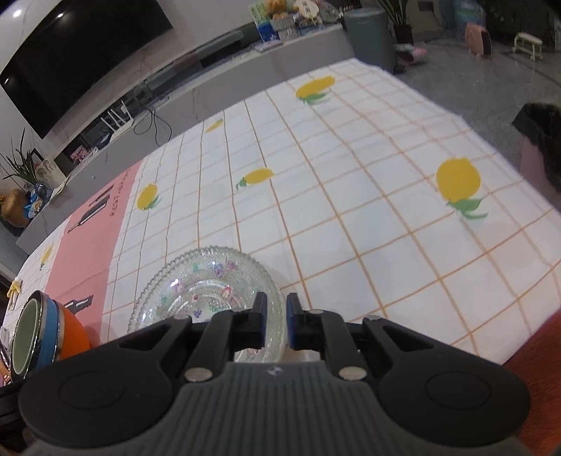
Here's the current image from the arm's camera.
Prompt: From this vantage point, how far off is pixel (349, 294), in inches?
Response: 7.4

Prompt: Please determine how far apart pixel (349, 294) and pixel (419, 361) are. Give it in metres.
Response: 0.132

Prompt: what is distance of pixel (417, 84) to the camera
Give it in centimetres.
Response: 102.0

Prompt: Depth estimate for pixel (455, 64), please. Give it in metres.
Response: 1.047

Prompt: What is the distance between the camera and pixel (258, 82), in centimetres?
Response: 129.0

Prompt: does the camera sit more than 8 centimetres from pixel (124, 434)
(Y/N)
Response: N

